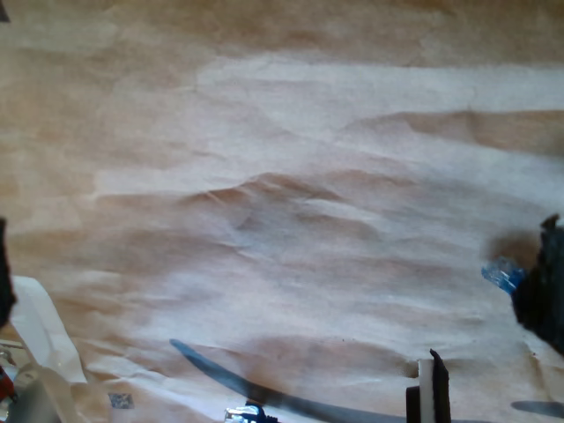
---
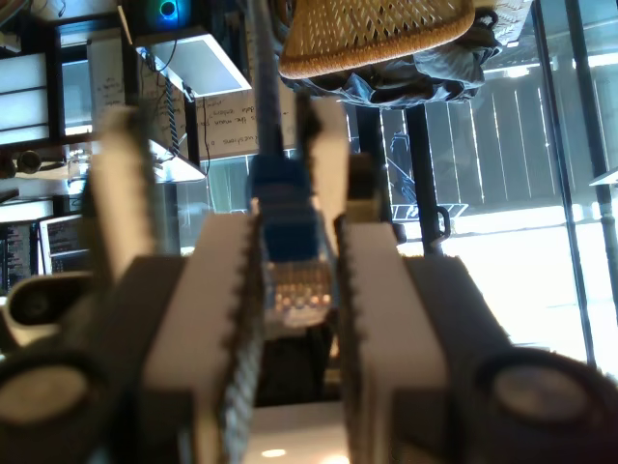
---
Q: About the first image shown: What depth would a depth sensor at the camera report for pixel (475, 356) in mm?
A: 315
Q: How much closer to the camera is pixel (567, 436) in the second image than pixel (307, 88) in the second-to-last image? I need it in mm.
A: 193
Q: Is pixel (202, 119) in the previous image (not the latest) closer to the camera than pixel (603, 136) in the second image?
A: Yep.
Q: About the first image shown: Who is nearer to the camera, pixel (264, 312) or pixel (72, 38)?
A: pixel (72, 38)
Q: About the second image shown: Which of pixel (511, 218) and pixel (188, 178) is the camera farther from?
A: pixel (511, 218)
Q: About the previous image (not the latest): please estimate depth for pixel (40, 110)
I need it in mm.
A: 301
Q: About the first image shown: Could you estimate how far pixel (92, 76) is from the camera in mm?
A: 281
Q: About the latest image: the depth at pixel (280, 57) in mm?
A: 1482
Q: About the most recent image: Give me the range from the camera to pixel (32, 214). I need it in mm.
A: 2350
